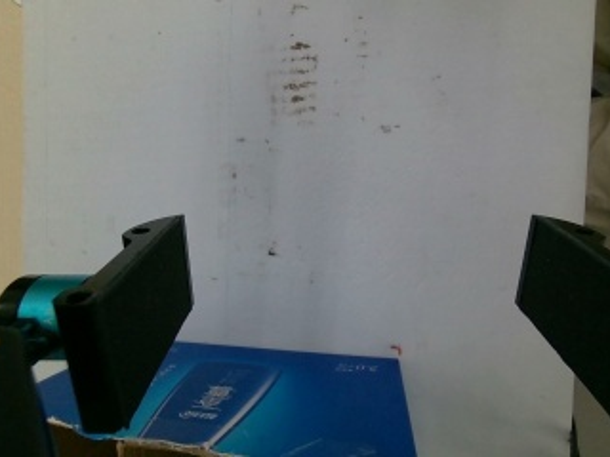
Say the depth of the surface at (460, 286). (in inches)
13.5 inches
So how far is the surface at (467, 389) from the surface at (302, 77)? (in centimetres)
30.2 centimetres
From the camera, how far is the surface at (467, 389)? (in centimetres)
34.4 centimetres
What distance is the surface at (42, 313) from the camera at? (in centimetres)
7.4 centimetres
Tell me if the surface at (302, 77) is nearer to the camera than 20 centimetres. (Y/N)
N
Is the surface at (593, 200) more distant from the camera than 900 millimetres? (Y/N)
N
